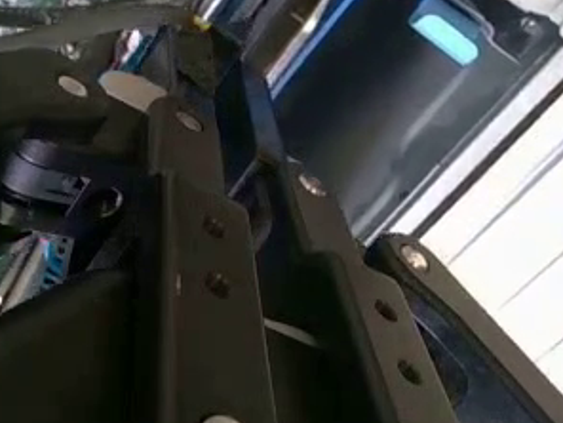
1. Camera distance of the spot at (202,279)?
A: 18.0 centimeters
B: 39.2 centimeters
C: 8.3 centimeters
C
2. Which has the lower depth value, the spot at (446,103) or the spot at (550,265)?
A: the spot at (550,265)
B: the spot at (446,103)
B
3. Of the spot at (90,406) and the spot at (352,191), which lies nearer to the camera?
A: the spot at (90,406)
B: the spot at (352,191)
A
